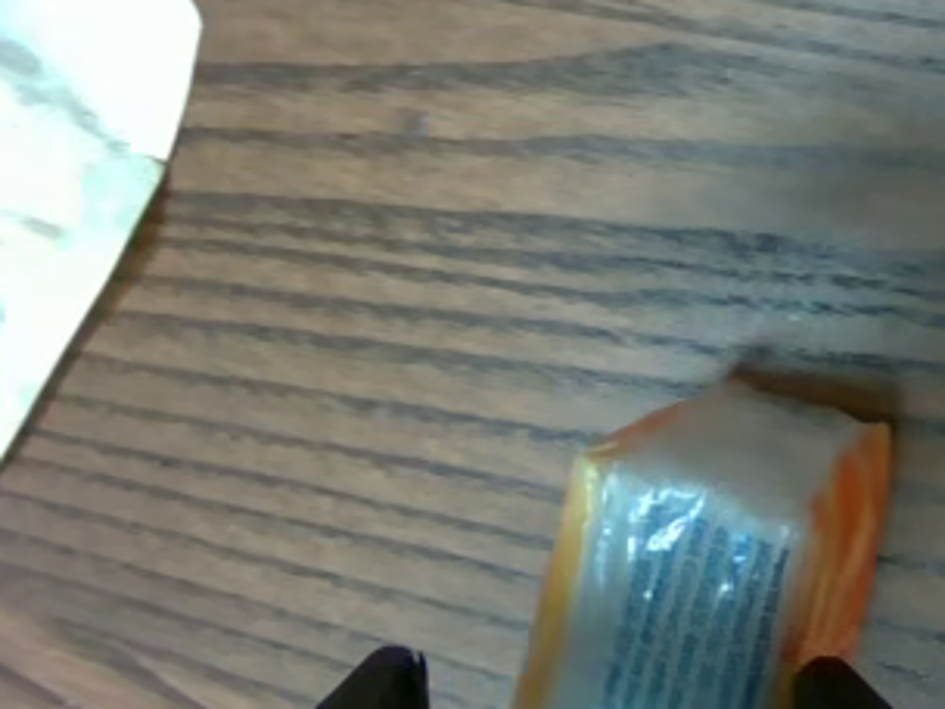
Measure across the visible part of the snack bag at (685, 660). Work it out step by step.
Physical size ~ 2.4 cm
Edge pixels: (537, 622), (787, 687)
Apparent size = sqrt((787 - 537)**2 + (687 - 622)**2) = 258 px
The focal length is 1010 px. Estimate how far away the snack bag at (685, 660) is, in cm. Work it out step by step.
Distance = focal length * physical size / apparent size = 1010 * 2.4 / 258 = 9.4 cm
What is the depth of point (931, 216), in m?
0.134
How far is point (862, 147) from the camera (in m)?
0.136
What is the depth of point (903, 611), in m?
0.139
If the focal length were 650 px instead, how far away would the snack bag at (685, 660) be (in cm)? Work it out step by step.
Distance = focal length * physical size / apparent size = 650 * 2.4 / 258 = 6.0 cm
